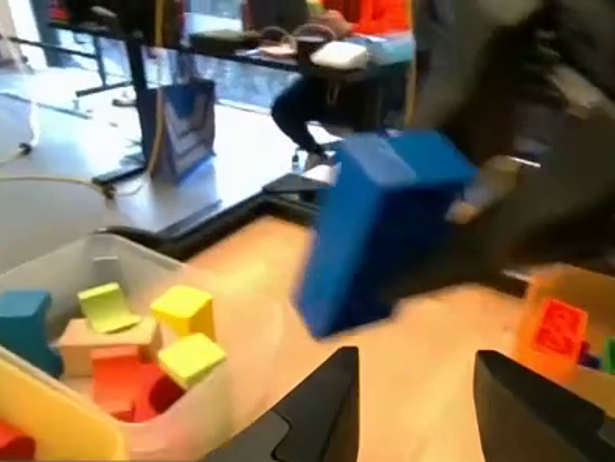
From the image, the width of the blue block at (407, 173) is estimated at 3 centimetres.
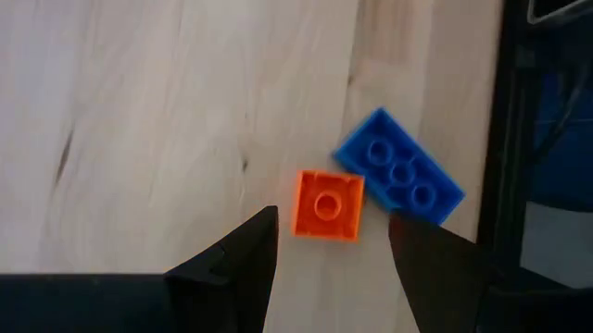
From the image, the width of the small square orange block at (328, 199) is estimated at 3 centimetres.
